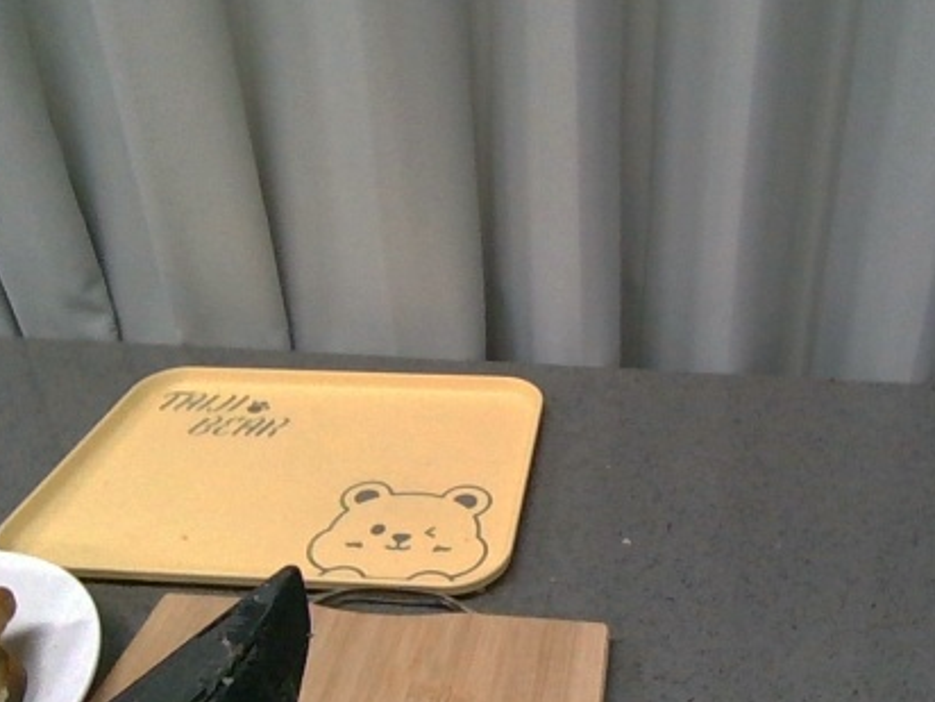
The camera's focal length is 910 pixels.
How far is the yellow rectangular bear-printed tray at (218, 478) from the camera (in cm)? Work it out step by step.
Actual size ≈ 31.3 cm
Edge pixels: (55, 469), (525, 485)
Size in the image = √((525 − 55)² + (485 − 469)²) = 470 px
Depth = focal length × actual size ÷ size in the image = 910 × 31.3 ÷ 470 = 60.6 cm
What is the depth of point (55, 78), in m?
0.669
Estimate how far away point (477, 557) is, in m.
0.528
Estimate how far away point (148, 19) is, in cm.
59.6
